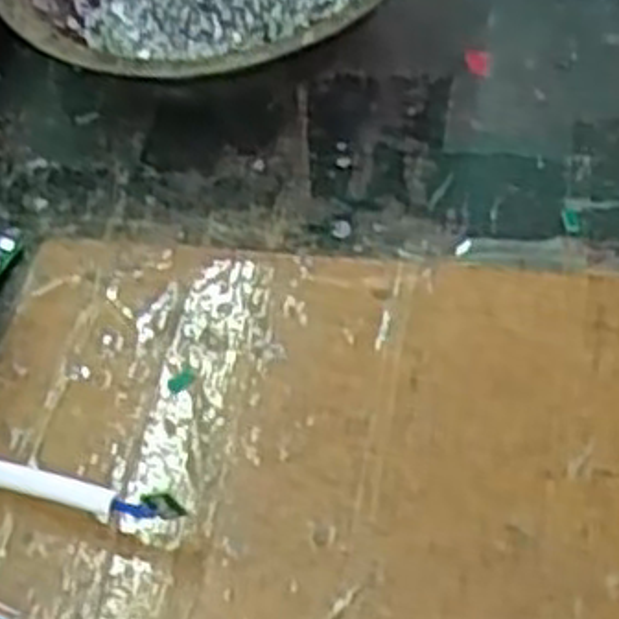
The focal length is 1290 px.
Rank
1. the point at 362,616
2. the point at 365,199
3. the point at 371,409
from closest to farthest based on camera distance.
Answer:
the point at 362,616 < the point at 371,409 < the point at 365,199

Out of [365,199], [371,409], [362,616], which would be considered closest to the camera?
[362,616]

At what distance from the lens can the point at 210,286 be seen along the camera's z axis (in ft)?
1.119

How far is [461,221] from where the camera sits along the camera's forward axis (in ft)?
1.148

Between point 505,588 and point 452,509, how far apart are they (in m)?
0.023

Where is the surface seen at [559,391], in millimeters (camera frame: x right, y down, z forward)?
(60, 20, 309)

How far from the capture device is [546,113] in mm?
373

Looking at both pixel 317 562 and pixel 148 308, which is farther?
pixel 148 308

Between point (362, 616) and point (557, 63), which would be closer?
point (362, 616)

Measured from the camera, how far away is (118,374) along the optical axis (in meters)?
0.326

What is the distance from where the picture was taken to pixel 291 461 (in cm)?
30.5

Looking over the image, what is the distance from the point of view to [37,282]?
1.148 feet

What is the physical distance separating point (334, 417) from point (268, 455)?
19 mm

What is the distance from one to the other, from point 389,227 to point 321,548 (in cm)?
10.0

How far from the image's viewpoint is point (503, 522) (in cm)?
28.8

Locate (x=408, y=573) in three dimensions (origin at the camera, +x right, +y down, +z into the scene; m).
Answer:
(0.022, 0.059, 0.283)

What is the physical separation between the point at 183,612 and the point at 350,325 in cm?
8.7

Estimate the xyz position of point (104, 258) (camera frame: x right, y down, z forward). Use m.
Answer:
(-0.056, -0.014, 0.352)

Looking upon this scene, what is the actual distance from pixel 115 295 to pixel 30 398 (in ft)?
0.123

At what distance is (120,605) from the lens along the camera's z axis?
0.937ft

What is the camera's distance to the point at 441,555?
0.935ft

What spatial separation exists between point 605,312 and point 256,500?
0.100 meters

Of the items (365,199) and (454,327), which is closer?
(454,327)
